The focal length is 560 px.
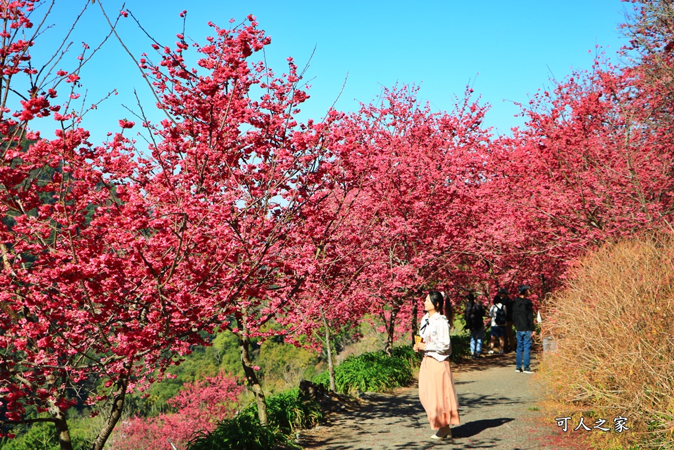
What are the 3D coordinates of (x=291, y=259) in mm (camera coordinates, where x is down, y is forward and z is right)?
(469, 7531, -616)

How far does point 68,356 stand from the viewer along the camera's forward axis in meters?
6.09

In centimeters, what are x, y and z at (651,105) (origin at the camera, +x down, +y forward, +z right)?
(-363, 1695, 954)

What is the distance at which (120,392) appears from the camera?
5703 millimetres

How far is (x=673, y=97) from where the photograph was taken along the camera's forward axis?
15.1 m

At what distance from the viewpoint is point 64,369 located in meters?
6.01

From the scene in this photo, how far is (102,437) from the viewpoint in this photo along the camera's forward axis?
5.54 meters

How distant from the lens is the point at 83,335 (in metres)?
5.84

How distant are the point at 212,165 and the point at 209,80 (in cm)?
109

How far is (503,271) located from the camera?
19250mm

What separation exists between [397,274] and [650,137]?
871cm

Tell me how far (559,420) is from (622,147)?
32.7 ft

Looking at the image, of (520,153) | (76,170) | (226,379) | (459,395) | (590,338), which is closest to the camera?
(76,170)

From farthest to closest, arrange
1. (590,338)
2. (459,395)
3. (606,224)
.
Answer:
1. (606,224)
2. (459,395)
3. (590,338)

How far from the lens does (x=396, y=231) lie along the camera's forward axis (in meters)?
14.5

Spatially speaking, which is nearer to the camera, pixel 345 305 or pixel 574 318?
pixel 574 318

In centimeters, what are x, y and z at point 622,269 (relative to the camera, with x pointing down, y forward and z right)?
(61, 763, 390)

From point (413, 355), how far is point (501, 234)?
4927 millimetres

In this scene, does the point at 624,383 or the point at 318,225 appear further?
the point at 318,225

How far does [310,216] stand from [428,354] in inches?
94.4

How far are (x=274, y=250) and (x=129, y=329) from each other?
1746mm

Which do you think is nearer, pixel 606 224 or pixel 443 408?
pixel 443 408

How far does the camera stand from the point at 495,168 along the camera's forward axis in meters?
20.8
